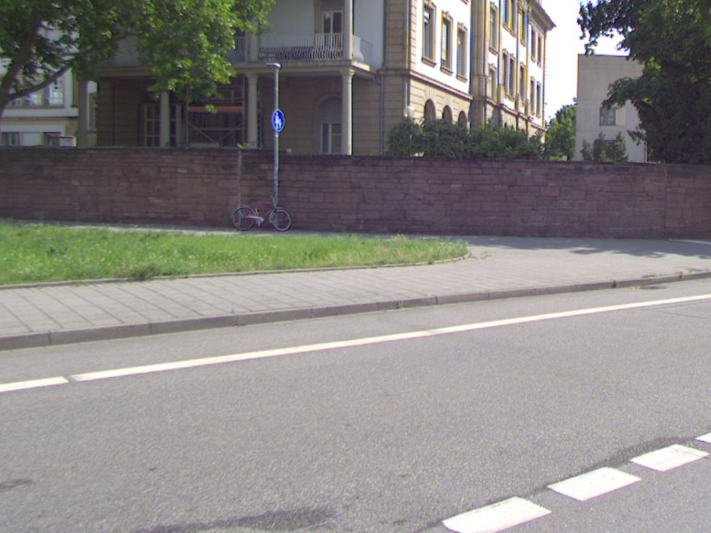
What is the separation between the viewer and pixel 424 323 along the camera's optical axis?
936cm

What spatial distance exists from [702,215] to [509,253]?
34.4ft

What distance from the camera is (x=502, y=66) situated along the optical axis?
4908cm

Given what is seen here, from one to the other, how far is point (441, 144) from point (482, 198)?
6.43 ft

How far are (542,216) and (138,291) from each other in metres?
14.8

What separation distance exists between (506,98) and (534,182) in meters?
29.7

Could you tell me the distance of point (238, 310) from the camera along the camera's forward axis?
9.73 m

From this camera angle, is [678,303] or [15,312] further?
[678,303]

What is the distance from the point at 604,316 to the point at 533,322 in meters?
1.07

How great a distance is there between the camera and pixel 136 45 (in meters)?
24.8

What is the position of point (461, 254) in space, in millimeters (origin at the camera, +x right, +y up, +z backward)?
(2191, 229, -15937)

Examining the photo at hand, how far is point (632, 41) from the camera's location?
25.7 m

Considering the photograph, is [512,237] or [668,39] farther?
[668,39]

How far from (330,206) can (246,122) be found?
42.1 ft

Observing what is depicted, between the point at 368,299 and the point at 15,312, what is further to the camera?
the point at 368,299

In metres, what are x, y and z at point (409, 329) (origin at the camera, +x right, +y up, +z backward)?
(0.63, -0.69, -8.96)

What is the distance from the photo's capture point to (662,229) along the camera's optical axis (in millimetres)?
23480

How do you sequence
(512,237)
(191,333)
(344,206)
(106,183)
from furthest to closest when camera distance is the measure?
(106,183) > (344,206) > (512,237) > (191,333)

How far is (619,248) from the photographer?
741 inches

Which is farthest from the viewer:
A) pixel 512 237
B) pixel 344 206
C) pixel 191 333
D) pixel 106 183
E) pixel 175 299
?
pixel 106 183

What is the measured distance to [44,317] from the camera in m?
9.15

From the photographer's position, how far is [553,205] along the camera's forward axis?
2277 centimetres

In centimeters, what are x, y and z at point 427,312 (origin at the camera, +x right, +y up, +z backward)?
(96, -58, -1026)
